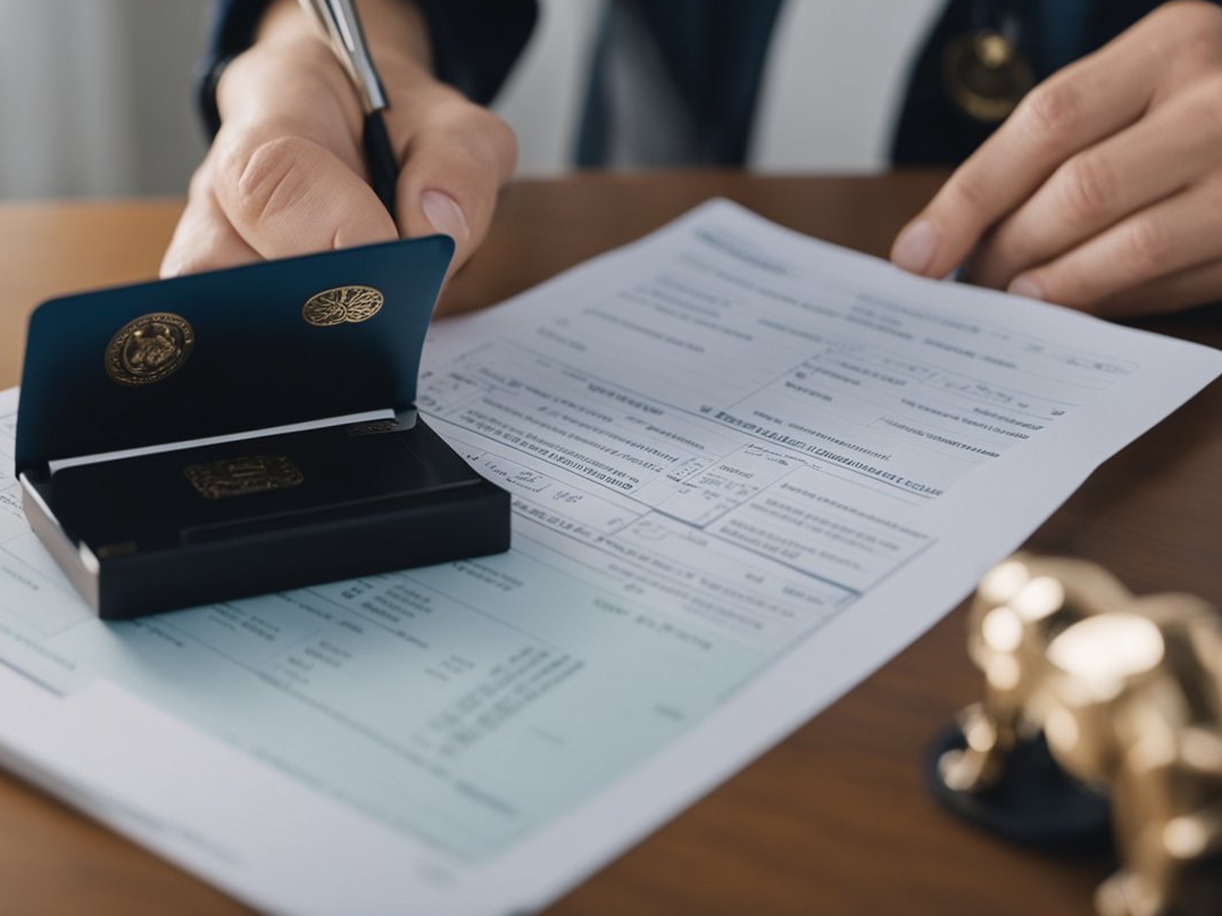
### Camera distance of the black base of figurine? No need to be exact.
15 inches.

